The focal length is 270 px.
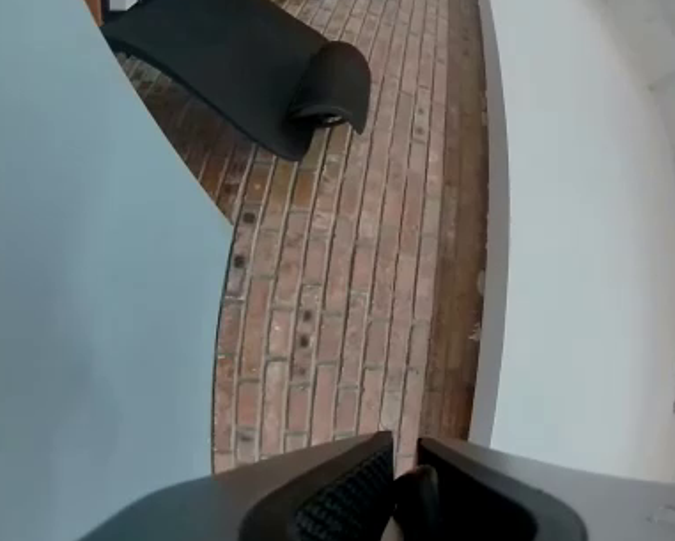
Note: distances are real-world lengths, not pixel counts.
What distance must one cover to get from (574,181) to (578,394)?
693 millimetres

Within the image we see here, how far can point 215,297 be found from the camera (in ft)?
1.965

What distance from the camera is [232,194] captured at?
674 millimetres

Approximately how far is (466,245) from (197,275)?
2.210 feet

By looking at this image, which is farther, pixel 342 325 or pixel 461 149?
pixel 461 149

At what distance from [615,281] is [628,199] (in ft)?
1.356

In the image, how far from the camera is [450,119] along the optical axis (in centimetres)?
79.1

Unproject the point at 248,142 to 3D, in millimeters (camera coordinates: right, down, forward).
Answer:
(-241, -337, 701)

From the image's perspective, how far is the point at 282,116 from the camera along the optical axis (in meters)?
0.540

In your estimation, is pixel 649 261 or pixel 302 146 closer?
pixel 302 146

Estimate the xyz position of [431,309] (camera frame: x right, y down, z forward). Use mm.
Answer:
(247, 102, 676)

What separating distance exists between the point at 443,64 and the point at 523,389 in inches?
44.33

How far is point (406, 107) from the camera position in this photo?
779 mm

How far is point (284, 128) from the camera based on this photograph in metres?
0.535

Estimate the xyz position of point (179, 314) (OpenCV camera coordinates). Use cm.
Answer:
(-27.3, 6.9, 44.7)

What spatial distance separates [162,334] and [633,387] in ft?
4.607

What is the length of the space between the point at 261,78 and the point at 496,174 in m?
0.651

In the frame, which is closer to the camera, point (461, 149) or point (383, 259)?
point (383, 259)

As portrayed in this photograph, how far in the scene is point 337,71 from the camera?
0.584 m

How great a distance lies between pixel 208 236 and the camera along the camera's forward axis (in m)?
0.525

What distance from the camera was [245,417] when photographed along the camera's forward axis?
1.926 ft
